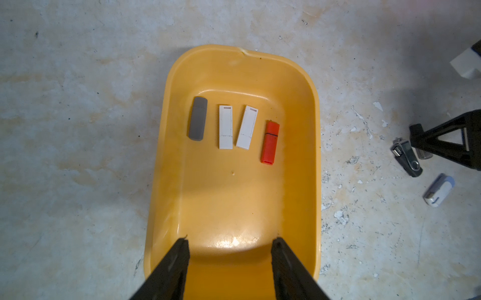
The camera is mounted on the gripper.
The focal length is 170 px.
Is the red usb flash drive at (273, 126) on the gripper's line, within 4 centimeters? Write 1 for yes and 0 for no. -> 0
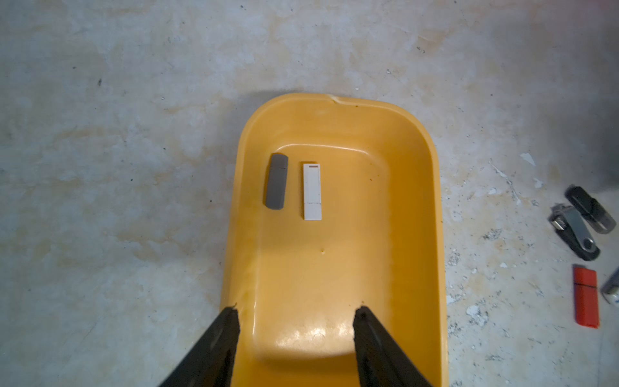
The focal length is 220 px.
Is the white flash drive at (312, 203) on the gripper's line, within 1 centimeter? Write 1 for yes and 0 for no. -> 0
